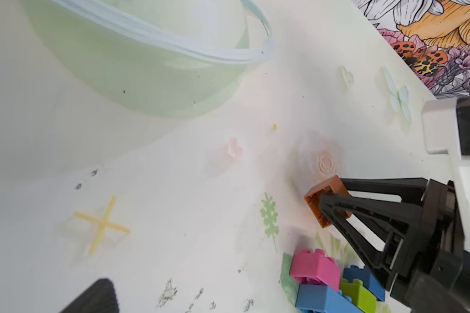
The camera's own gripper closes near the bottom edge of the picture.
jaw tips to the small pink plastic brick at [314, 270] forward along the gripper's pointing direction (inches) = 4.7
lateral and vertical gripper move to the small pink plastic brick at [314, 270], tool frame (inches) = 1.6 right / 5.3 down
